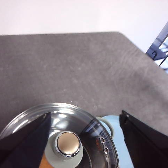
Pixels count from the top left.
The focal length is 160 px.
Query: Please say whether the knob at (67, 143) lies to the right of the robot's hand. True or false?
Result: False
Query: Please say whether the lid at (59, 117) lies to the right of the robot's hand. True or false?
Result: False
Query: How far to go forward till I'm level with the lid at (59, 117)? Answer in a sentence.
Result: The gripper's remaining advance to be level with the lid at (59, 117) is 0.215 m.
Query: From this vantage point, how far off is the knob at (67, 143)? Answer in a sentence.
Result: The camera sees the knob at (67, 143) at a depth of 0.268 m.
Query: What is the vertical displacement of the lid at (59, 117) from the gripper axis in the tool frame? Answer in a sentence.
Result: From the hand camera's perspective, the lid at (59, 117) is offset from the gripper centerline by 0.137 m down.
Query: Where does the knob at (67, 143) lie vertically with respect to the gripper's line of approach, according to the wrist camera? Answer in a sentence.
Result: In the gripper frame, the vertical correction needed to align with the knob at (67, 143) is 0.116 m down.
